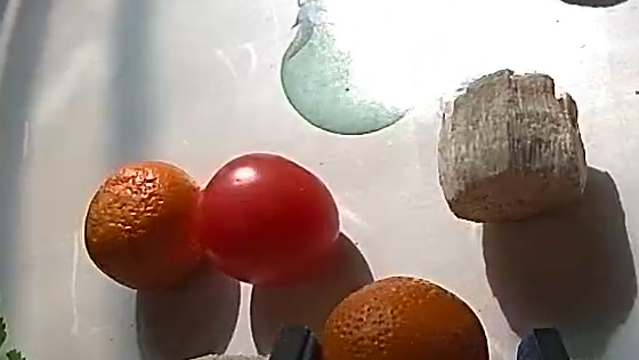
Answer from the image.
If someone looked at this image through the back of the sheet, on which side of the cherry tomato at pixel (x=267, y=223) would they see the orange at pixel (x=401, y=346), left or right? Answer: left
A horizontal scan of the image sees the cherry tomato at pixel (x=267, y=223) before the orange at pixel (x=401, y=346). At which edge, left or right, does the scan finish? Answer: right
